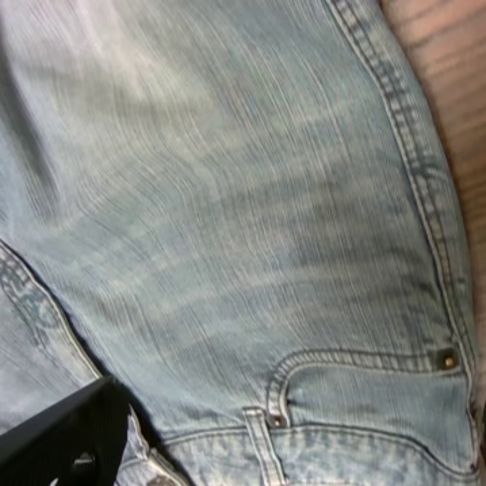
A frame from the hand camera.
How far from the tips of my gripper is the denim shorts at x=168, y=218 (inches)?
6.1 inches
